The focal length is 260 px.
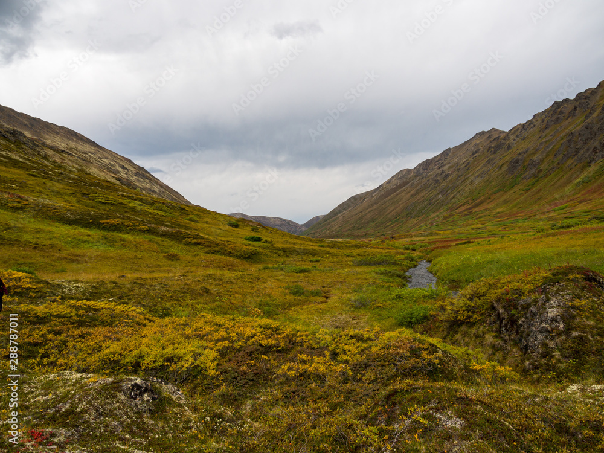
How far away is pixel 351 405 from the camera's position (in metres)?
10.9

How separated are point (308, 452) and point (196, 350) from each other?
32.8 ft

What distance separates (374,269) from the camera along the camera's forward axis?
169 feet

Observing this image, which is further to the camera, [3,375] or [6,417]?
[3,375]

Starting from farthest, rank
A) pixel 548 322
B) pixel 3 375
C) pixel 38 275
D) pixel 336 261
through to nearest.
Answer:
pixel 336 261, pixel 38 275, pixel 548 322, pixel 3 375

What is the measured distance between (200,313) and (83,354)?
10252mm

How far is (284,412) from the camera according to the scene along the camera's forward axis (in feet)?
35.0

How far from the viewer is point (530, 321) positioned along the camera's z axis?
14.9 meters

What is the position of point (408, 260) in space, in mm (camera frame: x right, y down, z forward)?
(26462, 8368, 64375)

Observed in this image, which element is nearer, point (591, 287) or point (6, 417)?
point (6, 417)

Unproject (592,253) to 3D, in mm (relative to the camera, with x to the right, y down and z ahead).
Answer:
(31846, 3016, 28297)

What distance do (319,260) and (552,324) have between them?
1979 inches

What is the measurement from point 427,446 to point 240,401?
27.0ft

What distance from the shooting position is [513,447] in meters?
6.97

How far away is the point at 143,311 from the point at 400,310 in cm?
2409

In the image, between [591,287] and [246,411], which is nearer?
[246,411]

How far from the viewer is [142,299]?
24000 millimetres

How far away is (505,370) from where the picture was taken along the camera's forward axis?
39.1ft

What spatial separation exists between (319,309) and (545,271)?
19.3 m

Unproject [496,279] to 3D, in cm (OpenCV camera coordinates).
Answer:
(1571, 427, 2086)

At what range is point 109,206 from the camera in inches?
2534

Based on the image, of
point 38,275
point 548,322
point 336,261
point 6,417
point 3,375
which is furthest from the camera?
point 336,261

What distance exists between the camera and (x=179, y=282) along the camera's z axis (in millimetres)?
29938
